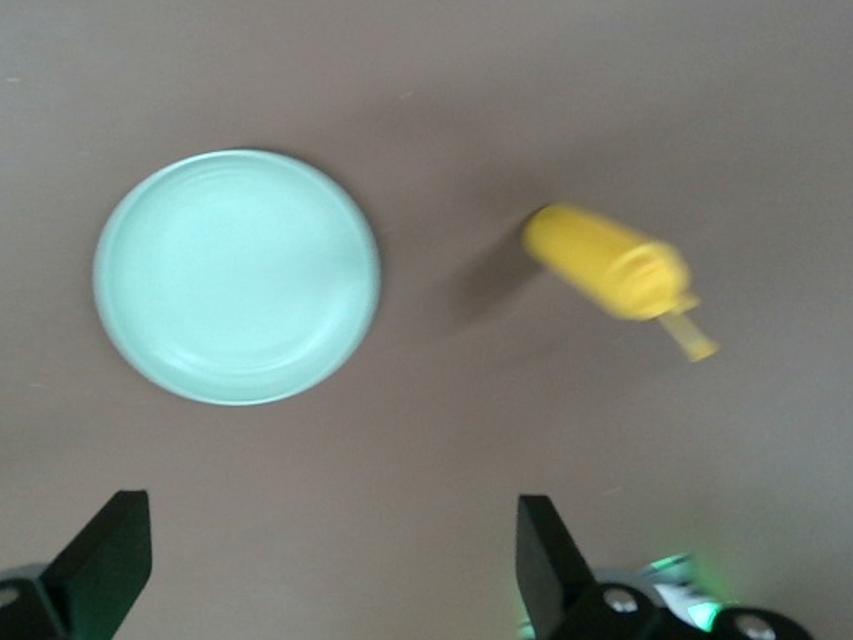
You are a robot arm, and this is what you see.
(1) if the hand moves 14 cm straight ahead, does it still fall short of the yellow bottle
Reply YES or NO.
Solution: YES
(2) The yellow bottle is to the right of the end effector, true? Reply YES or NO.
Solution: YES
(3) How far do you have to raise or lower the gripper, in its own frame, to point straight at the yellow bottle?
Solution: The gripper's vertical error to the yellow bottle, expressed in its own frame, is 3.8 cm up.
